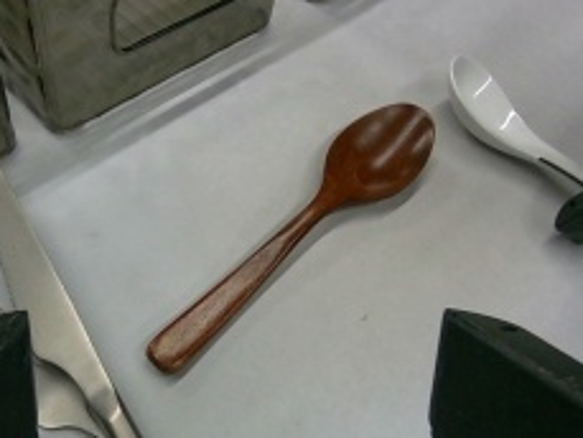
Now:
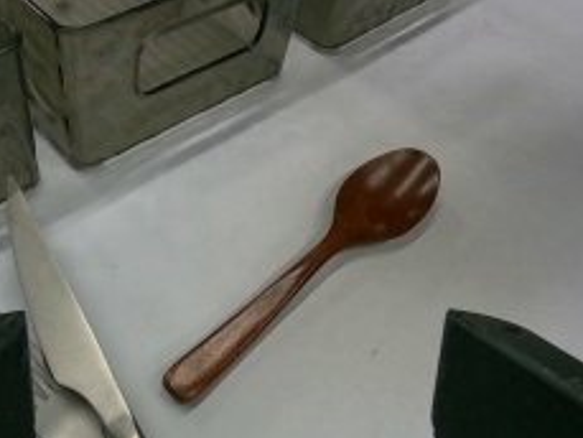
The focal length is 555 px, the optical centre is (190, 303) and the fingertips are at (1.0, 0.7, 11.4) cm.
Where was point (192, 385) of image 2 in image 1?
[177, 356]
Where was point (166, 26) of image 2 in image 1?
out of view
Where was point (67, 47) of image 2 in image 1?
[36, 0]
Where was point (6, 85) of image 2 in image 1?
out of view
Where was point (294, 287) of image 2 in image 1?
[281, 252]
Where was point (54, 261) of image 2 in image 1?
[32, 231]
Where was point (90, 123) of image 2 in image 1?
[66, 83]
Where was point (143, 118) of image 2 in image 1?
[123, 76]
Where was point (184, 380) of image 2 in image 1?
[169, 351]
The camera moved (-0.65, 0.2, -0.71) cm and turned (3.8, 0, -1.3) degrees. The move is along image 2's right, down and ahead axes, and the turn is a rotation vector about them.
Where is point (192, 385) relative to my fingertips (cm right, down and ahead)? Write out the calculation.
Same point in image 1: (177, 356)
Lens distortion: small
Corrected for the turn = (177, 356) rotated by (-3.8, 0, 1.3) degrees = (175, 393)
Shift in x = 175 − 192 = -17 px
Pixels from centre = 175 − 190 = -15 px
Depth = (focal length × move right − pixels from centre × move ahead) ÷ shift = (555 × (-0.65) − (-15) × (-0.71)) ÷ (-17) = (-360.75 − 10.65) ÷ (-17) = -371.4 ÷ (-17) = 21.8 cm
Right of the camera = (x − centre x) × depth ÷ focal length = (192 − 190) × 21.8 ÷ 555 = 0.1 cm
Down from the camera = (y − centre y) × depth ÷ focal length = (385 − 303) × 21.8 ÷ 555 = 3.2 cm
From the fingertips = (right, down, depth) − fingertips = (0.1, 3.2, 21.8) − (1.0, 0.7, 11.4) = (-0.9, 2.5, 10.4) cm
Between the fingers? no
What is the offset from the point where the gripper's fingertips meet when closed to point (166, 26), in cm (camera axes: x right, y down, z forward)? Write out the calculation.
Same point in image 1: out of view, so can't triangulate
Estimated depth ≈ 24.2 cm
Right of the camera = (x − centre x) × depth ÷ focal length = (166 − 190) × 24.2 ÷ 555 = -1.0 cm
Down from the camera = (y − centre y) × depth ÷ focal length = (26 − 303) × 24.2 ÷ 555 = -12.1 cm
From the fingertips = (right, down, depth) − fingertips = (-1.0, -12.1, 24.2) − (1.0, 0.7, 11.4) = (-2.0, -12.8, 12.8) cm
Between the fingers? no
